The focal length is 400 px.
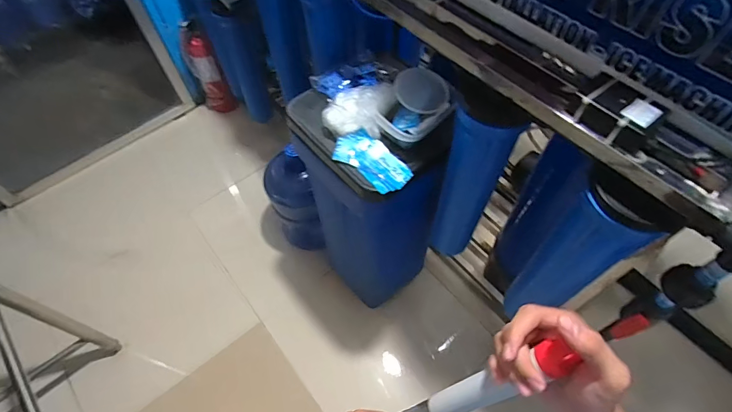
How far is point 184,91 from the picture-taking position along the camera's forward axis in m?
2.033

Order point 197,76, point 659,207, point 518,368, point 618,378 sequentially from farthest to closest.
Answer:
1. point 197,76
2. point 659,207
3. point 518,368
4. point 618,378

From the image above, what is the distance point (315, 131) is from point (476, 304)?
40.02 inches

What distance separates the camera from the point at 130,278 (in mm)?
1716

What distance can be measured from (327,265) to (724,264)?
1292 mm

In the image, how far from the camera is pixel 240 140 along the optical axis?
93.03 inches

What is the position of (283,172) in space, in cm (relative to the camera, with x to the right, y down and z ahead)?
(-28.5, -11.6, 136.7)

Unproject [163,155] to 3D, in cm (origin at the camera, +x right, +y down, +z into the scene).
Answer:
(-99.3, -24.7, 195.1)

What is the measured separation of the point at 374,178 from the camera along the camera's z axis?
78.6 centimetres

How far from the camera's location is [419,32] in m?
0.662

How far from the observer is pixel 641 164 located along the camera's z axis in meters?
0.485

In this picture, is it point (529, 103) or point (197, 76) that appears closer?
point (529, 103)

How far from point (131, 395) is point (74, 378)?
22.5 centimetres

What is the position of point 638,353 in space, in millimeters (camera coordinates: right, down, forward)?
(1075, 584, 1571)

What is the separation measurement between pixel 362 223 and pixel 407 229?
211 mm

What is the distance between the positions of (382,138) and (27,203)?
6.014ft

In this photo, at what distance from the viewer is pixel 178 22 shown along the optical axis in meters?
1.693

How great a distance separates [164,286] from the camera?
173.0cm

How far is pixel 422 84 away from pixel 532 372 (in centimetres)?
62.1

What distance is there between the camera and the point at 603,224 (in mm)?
559

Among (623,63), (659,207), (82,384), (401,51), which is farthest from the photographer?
(82,384)

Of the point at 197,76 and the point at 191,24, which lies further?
the point at 197,76

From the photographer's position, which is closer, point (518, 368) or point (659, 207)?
point (518, 368)
